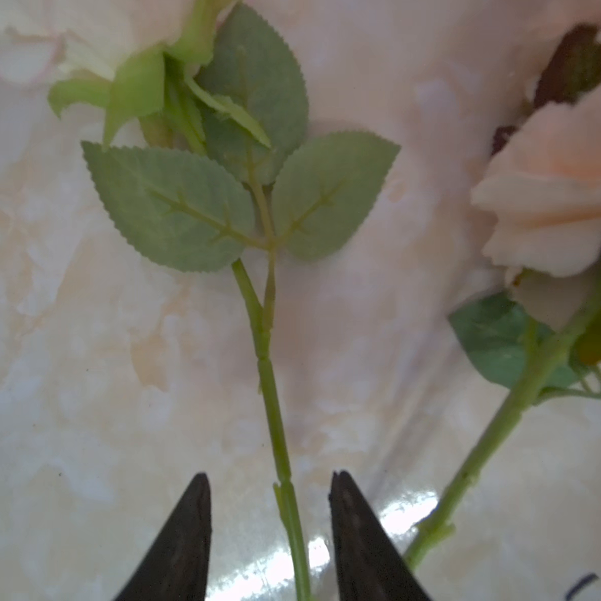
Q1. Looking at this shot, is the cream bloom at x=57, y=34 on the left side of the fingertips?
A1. Yep.

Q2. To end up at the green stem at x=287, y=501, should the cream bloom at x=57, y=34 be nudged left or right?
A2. Right.

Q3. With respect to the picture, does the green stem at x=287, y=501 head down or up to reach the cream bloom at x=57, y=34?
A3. Up.

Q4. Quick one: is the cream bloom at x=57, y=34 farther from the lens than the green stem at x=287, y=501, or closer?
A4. Closer.

